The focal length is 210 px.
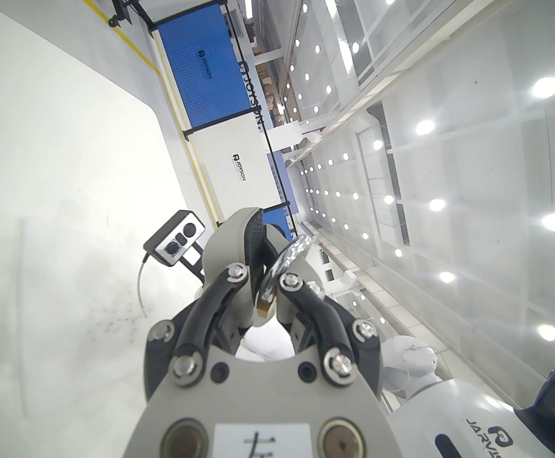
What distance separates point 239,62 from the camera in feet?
9.526

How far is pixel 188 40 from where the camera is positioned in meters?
2.665

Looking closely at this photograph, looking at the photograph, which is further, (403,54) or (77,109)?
(403,54)

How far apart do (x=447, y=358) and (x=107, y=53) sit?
6.740 meters

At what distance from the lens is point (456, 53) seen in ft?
7.899

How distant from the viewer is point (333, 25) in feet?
13.147

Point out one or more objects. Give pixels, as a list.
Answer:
- lock (264,303)
- shackle (294,248)

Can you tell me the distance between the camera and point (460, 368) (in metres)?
3.639

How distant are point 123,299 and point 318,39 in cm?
670.0

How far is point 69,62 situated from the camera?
1.012 feet

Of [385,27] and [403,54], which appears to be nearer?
[403,54]

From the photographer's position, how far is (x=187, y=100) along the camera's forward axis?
2.869m

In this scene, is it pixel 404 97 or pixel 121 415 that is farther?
pixel 404 97

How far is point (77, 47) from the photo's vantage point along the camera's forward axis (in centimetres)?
121.8

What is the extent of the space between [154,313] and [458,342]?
5612mm

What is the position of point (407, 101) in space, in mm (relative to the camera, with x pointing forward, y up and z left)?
(3399, 2199, -2375)

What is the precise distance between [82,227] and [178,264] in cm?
25.9

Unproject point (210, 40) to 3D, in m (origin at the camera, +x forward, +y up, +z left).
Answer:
(2.678, 2.569, 0.807)
